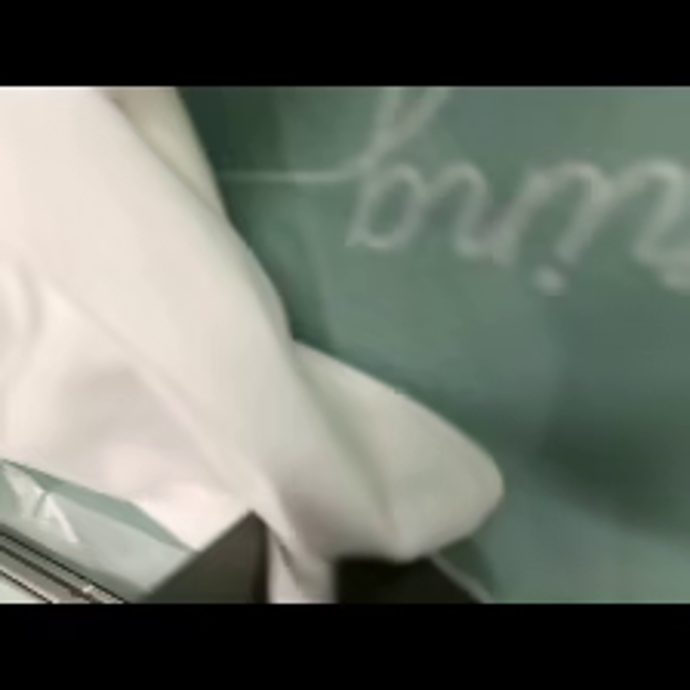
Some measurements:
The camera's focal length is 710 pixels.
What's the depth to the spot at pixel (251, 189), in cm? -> 15.6
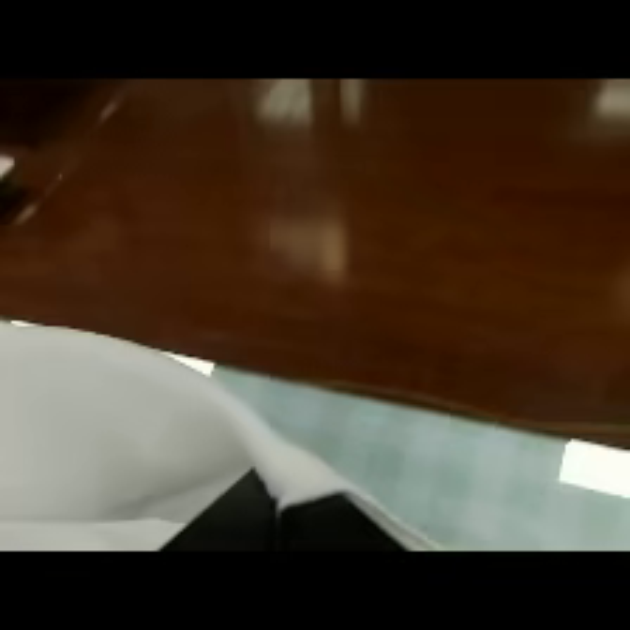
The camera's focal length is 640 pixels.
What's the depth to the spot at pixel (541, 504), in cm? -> 68.8
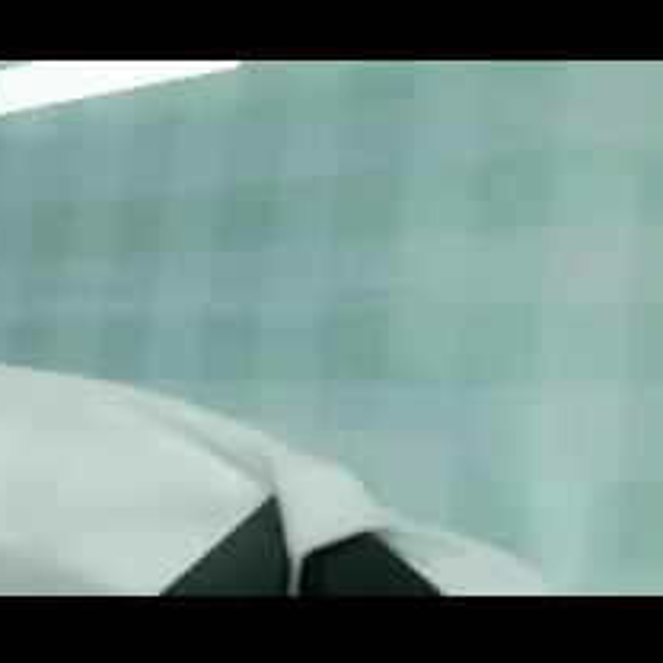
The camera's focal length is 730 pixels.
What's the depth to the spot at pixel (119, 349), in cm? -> 47.0
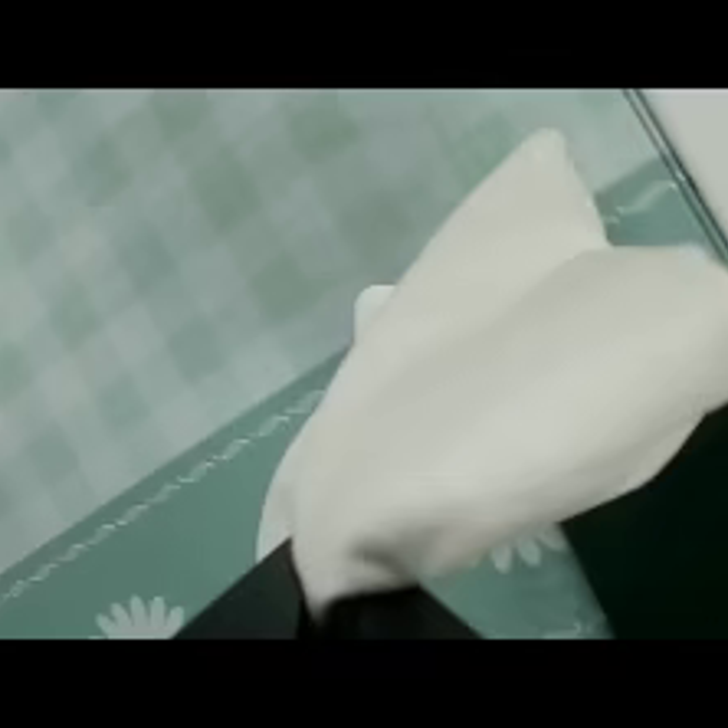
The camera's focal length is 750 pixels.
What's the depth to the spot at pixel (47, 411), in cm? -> 61.3
